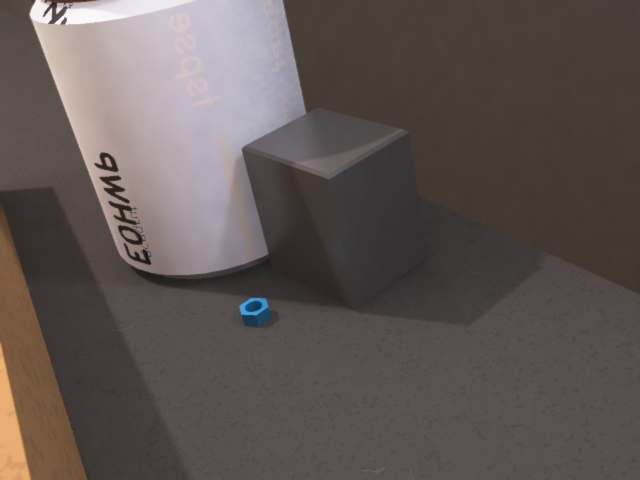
- the spot at pixel (153,114) distance to camera: 26.7 cm
- the spot at pixel (302,456) or the nut at (255,312) farther away: The nut at (255,312)
- sensor-to-spot at pixel (14,297) distance: 24.0 cm
